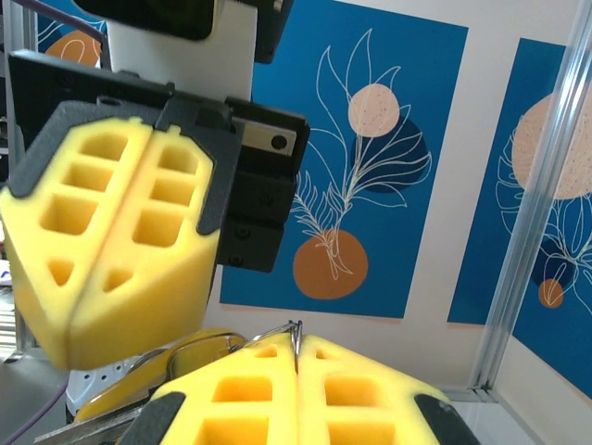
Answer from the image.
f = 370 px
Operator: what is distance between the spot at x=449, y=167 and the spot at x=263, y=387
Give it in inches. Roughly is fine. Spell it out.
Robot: thirty inches
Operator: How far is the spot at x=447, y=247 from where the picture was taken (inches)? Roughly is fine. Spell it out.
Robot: thirty-one inches
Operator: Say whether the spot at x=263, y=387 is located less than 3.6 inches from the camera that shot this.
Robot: yes
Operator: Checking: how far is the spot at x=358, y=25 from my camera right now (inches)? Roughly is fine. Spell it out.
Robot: twenty-six inches
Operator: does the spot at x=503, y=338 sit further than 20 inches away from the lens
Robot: yes
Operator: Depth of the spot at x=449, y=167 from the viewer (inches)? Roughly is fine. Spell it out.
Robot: thirty inches
